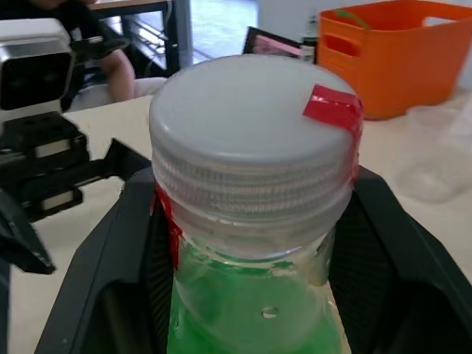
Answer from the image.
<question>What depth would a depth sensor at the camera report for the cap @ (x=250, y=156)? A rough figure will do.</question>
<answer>0.06 m</answer>
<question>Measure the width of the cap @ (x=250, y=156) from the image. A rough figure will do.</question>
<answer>0.03 m</answer>
